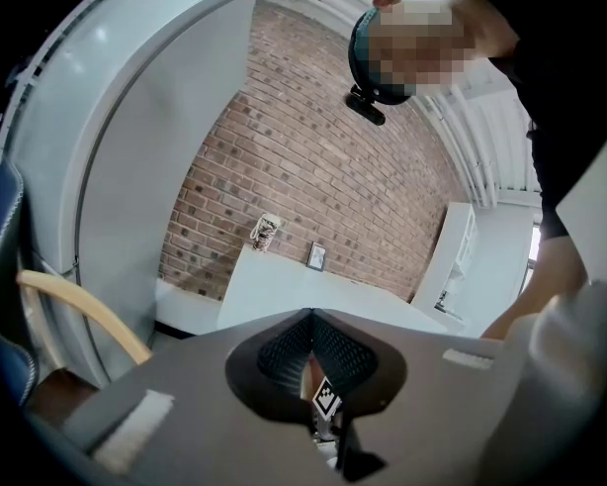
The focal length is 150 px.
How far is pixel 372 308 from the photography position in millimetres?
609

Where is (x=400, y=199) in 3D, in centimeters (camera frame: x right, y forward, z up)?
(76.7, 102.8, 34.2)

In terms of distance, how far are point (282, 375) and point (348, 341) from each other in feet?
0.147

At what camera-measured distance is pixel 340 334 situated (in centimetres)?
7.6

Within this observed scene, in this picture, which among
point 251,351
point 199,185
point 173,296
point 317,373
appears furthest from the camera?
point 173,296

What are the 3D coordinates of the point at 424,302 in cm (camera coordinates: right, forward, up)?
(123.2, 122.4, -61.8)

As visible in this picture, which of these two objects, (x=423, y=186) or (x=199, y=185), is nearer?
(x=199, y=185)

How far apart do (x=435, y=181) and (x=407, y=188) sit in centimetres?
53.3

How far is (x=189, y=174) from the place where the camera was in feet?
1.923

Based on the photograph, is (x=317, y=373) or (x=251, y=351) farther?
(x=317, y=373)

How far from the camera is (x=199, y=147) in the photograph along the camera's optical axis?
0.516 meters

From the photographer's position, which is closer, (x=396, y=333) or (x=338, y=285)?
(x=396, y=333)

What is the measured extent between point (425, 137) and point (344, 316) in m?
1.790

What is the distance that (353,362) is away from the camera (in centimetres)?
6.5

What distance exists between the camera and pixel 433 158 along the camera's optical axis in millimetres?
1082

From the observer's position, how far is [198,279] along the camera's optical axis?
0.714 m

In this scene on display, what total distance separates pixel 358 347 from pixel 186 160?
2.469ft

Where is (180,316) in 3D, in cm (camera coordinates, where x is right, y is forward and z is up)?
(-71.7, 68.8, -42.9)

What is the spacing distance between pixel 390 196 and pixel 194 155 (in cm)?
122.2

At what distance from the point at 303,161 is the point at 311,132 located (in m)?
0.185

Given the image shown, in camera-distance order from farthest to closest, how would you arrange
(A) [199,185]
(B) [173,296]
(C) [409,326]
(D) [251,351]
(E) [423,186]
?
(E) [423,186]
(B) [173,296]
(A) [199,185]
(C) [409,326]
(D) [251,351]

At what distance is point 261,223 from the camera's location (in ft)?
2.152

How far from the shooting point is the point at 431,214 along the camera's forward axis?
1223mm
